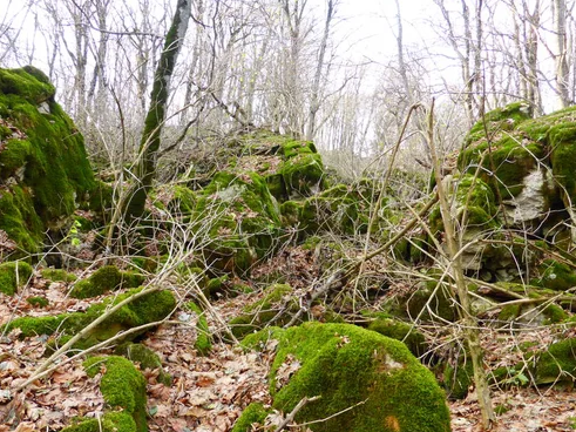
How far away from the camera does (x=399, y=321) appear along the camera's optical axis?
6542 mm

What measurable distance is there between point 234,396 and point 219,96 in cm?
1411

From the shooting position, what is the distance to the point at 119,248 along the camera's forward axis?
7.58 metres

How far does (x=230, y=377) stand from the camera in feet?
13.9

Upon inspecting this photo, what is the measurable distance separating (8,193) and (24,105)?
8.61ft

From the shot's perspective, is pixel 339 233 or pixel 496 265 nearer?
pixel 496 265

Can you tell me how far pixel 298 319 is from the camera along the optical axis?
21.5 feet

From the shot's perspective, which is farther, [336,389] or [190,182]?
[190,182]

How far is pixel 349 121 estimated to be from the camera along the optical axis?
2486cm

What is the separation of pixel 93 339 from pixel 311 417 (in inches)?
95.6

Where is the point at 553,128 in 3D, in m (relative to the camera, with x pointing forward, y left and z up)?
(8.55, -5.44, 1.79)

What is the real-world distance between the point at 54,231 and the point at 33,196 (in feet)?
2.61

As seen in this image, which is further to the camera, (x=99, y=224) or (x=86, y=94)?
(x=86, y=94)

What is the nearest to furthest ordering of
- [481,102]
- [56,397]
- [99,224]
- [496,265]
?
1. [56,397]
2. [481,102]
3. [496,265]
4. [99,224]

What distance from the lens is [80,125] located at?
1366 centimetres

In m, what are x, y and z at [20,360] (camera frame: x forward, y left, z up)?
(3.46, 2.37, -1.29)

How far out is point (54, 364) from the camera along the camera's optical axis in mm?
3314

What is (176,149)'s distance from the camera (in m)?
13.1

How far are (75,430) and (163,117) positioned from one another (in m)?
6.48

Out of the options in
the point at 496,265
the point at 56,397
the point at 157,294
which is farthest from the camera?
the point at 496,265

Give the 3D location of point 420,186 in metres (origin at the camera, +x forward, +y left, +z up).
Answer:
(14.23, -4.59, 1.03)

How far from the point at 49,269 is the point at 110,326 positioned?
2708 millimetres

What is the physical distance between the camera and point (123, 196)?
7.13 m
